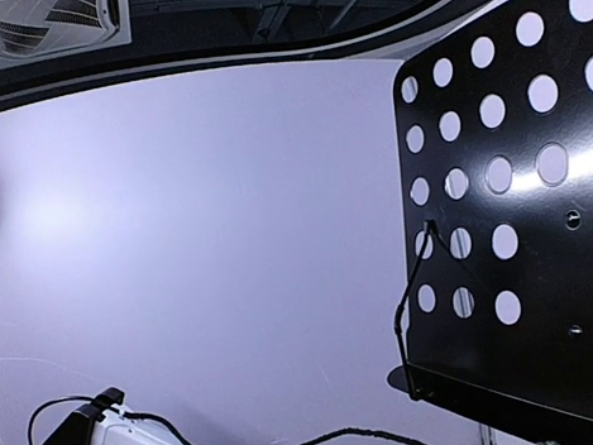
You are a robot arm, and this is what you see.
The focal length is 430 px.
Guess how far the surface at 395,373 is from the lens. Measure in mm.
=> It's 336 mm away.
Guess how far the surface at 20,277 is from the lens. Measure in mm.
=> It's 646 mm away.
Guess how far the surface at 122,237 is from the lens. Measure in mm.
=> It's 705 mm away.
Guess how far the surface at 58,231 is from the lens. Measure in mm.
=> It's 673 mm away.
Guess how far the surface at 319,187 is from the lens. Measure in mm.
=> It's 816 mm away.
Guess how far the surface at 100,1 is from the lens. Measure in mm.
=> It's 1929 mm away.
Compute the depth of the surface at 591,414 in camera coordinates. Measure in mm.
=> Somewhere near 181 mm.
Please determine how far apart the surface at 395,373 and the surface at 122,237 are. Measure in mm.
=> The distance is about 543 mm.
